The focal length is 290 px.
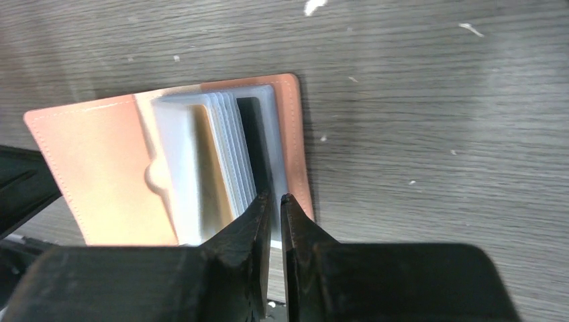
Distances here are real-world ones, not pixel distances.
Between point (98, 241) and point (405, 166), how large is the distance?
190 mm

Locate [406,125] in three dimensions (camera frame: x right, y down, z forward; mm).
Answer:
(59, -19, 135)

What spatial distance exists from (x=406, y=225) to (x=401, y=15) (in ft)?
0.336

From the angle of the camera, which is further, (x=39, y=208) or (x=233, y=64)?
(x=39, y=208)

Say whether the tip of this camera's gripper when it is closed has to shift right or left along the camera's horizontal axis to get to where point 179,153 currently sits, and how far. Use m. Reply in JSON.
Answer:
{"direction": "left", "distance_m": 0.051}

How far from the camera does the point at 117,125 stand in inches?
6.72

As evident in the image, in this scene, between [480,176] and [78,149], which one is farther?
[78,149]

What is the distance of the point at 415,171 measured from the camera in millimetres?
142

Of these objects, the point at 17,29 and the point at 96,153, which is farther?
the point at 17,29

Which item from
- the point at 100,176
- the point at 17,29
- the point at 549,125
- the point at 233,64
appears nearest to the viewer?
the point at 549,125

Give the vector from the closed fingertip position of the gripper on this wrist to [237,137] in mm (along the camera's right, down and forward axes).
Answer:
(-19, -32, -3)

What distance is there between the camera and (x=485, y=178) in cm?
13.2

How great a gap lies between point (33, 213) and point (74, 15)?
129 mm

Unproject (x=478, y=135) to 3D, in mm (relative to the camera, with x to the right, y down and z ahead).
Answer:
(87, -13, 126)

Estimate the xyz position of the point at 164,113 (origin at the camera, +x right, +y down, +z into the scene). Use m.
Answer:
(-0.062, -0.027, 0.152)

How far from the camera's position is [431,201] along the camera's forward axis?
0.476 ft

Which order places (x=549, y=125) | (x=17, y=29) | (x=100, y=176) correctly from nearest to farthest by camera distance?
1. (x=549, y=125)
2. (x=100, y=176)
3. (x=17, y=29)

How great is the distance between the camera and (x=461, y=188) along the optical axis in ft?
0.452

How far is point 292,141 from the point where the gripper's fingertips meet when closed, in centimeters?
3.3

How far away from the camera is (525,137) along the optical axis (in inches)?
4.75

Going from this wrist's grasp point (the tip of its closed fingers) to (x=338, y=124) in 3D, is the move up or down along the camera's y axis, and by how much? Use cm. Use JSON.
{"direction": "up", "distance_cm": 3.8}

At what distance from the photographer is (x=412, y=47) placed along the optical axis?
0.122 metres

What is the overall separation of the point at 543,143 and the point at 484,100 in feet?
0.097

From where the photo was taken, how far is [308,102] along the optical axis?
0.484ft

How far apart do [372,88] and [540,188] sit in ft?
0.280

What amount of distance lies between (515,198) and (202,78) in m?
0.168

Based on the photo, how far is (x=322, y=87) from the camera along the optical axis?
142 millimetres
